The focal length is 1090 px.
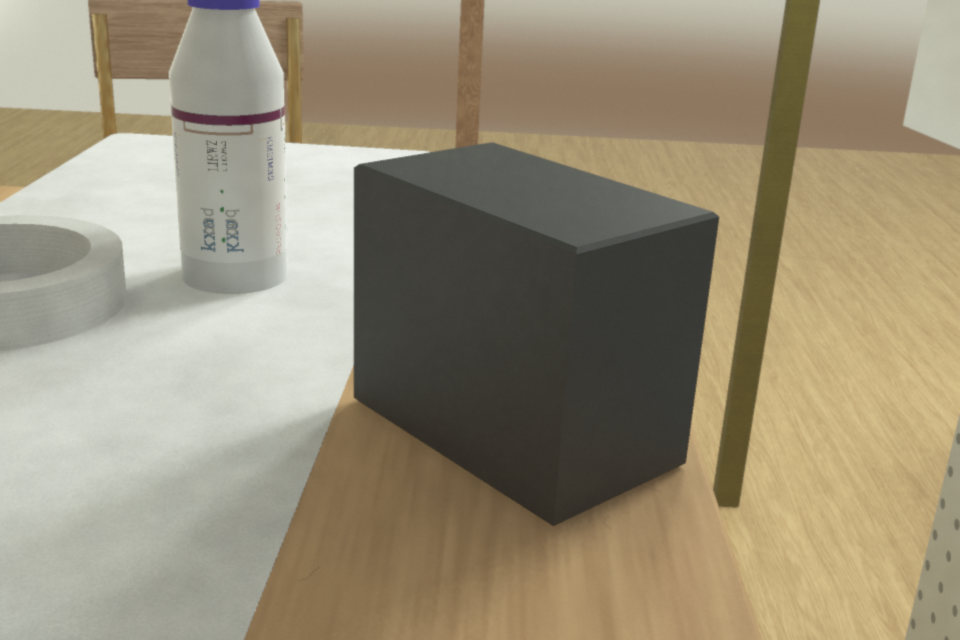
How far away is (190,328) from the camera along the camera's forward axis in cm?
45.6

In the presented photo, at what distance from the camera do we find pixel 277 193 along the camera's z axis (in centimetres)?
49.0

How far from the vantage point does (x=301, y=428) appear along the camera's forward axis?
38.1 centimetres

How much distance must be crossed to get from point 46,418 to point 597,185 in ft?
0.676

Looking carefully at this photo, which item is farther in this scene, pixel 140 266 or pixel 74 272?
pixel 140 266

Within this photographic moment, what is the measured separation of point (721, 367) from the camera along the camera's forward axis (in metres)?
2.719

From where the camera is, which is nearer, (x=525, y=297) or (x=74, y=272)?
(x=525, y=297)

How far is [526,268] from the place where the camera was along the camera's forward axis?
31.4 cm

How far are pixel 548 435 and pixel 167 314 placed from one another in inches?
8.49

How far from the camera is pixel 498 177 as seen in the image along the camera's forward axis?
14.19 inches

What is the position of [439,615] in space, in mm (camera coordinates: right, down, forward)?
(-11, 79, 291)

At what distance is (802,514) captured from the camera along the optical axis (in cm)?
210.8

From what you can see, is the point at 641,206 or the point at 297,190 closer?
the point at 641,206

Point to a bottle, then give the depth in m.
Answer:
(229, 151), 0.468 m

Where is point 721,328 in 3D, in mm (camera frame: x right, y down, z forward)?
(653, 23, 2952)

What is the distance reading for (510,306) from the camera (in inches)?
12.72

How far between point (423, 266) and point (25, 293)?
0.174m

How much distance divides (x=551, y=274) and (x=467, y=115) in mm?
3529
